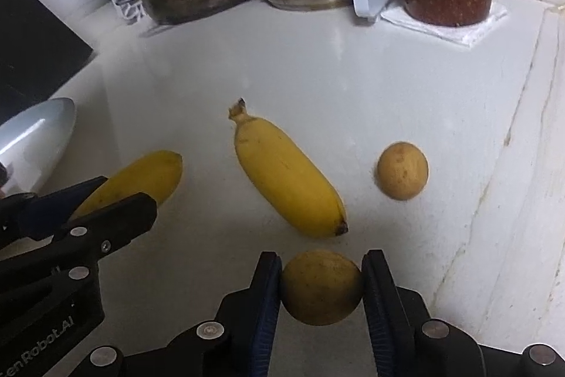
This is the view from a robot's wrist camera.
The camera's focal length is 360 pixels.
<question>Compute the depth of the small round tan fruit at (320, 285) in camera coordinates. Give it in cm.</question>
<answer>10.5 centimetres</answer>
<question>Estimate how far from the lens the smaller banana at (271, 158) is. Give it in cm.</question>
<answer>18.2 centimetres</answer>
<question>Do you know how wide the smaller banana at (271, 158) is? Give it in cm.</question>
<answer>3.0 centimetres</answer>
